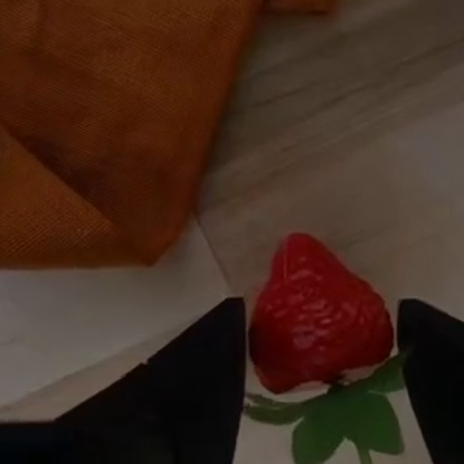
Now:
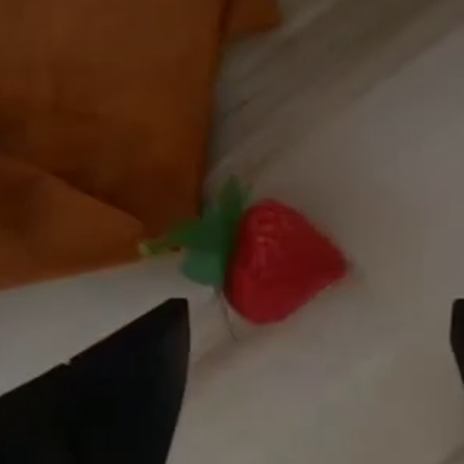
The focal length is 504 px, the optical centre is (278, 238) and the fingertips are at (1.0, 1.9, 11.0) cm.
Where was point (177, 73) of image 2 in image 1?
[197, 44]
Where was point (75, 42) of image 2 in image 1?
out of view
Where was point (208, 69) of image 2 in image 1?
[237, 47]
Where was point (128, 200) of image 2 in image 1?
[100, 193]
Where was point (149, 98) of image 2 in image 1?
[156, 67]
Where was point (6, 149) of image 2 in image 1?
out of view
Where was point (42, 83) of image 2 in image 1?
[22, 17]
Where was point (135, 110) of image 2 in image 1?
[135, 79]
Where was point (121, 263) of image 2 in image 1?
[74, 269]
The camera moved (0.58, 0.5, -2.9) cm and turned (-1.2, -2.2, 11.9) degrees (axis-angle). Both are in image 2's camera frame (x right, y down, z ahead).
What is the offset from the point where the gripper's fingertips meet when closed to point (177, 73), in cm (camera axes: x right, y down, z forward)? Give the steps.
In image 1: (197, 44)
Lens distortion: small
With the camera's turn undone = (197, 44) rotated by (1.2, 2.2, -11.9) degrees = (177, 52)
Parallax in y = 52 - 73 = -21 px
Pixels from centre = 52 - 238 = -186 px
Depth = (focal length * move down - pixels from centre * move ahead) / parallax = (504 * 0.5 - (-186) * (-2.9)) / (-21) = (252 - 539.4) / (-21) = -287.4 / (-21) = 13.7 cm
Right of the camera = (x - centre x) * depth / focal length = (177 - 278) * 13.7 / 504 = -2.7 cm
Down from the camera = (y - centre y) * depth / focal length = (73 - 238) * 13.7 / 504 = -4.5 cm
Offset = (right, down, depth) - fingertips = (-2.7, -4.5, 13.7) - (1.0, 1.9, 11.0) = (-3.7, -6.4, 2.7) cm
Is that point where the fingertips would close? no
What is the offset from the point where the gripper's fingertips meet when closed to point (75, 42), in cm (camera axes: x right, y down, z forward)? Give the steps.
In image 1: out of view, so can't triangulate
Depth: about 13.1 cm
Right of the camera = (x - centre x) * depth / focal length = (75 - 278) * 13.1 / 504 = -5.3 cm
Down from the camera = (y - centre y) * depth / focal length = (42 - 238) * 13.1 / 504 = -5.1 cm
Offset = (right, down, depth) - fingertips = (-5.3, -5.1, 13.1) - (1.0, 1.9, 11.0) = (-6.3, -7.0, 2.1) cm
Is that point where the fingertips would close? no
